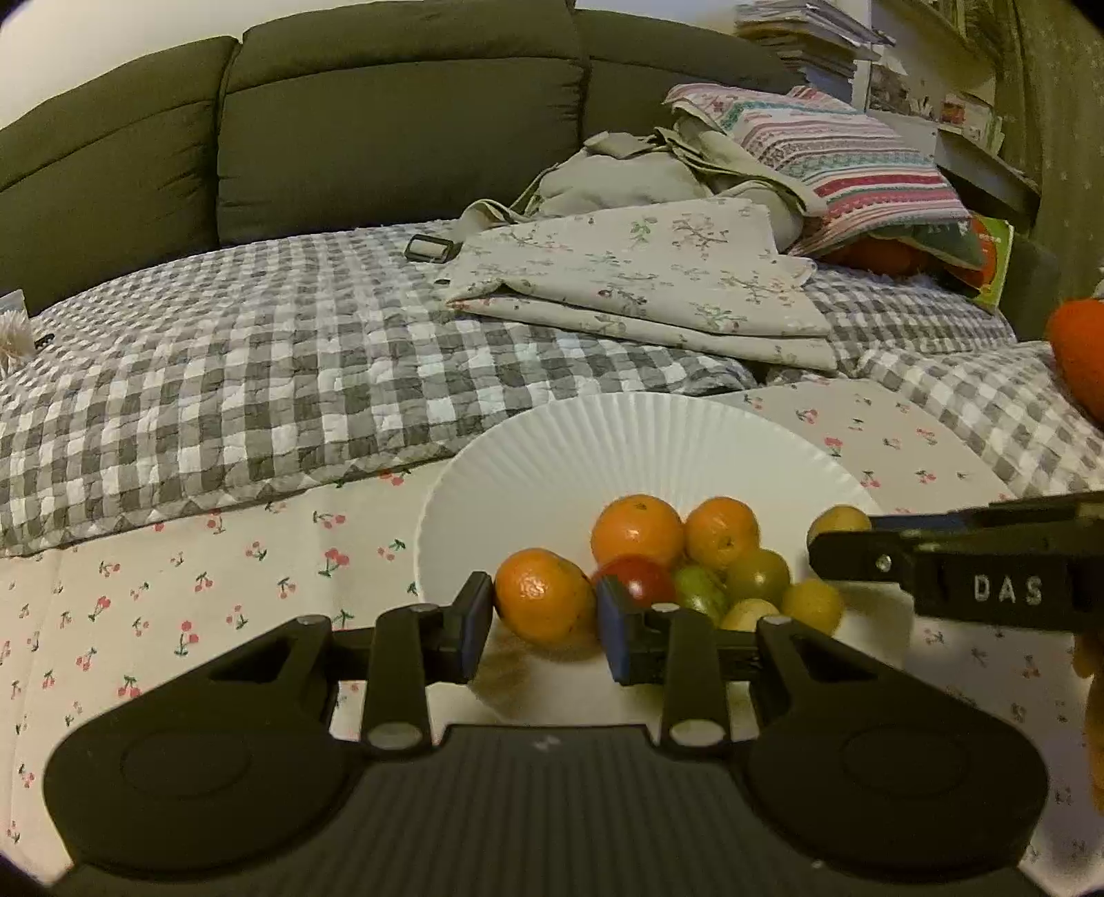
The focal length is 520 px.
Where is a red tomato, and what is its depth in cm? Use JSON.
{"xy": [646, 580], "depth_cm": 18.2}
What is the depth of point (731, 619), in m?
0.176
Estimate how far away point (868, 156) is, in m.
0.454
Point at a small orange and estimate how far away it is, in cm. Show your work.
Pixel: (638, 524)
Edges: (593, 528), (683, 531)
Size in the image = sqrt((683 - 593)**2 + (531 - 528)**2) = 90 px
Real size ~ 3.9 cm
Distance from the camera = focal length * real size / size in the image = 520 * 3.9 / 90 = 22.5 cm
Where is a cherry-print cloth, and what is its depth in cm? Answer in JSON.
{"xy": [139, 590], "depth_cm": 21.0}
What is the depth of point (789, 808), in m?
0.043
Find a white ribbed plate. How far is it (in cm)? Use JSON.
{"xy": [535, 481], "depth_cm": 25.0}
